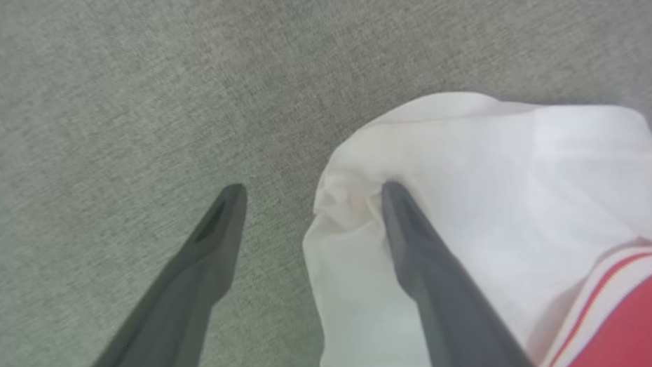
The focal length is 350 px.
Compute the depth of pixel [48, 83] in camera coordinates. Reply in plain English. Pixel [48, 83] has a depth from the camera of 12.6 cm.
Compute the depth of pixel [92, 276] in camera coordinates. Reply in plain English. Pixel [92, 276] has a depth from the camera of 13.4 cm.
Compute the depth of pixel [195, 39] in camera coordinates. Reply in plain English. Pixel [195, 39] has a depth from the camera of 12.3 cm.
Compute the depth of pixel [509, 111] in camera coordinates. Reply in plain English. Pixel [509, 111] has a depth from the camera of 12.0 cm.
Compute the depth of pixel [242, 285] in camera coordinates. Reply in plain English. Pixel [242, 285] has a depth from the camera of 13.5 cm.
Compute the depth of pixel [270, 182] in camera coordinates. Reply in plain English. Pixel [270, 182] has a depth from the camera of 12.9 cm.
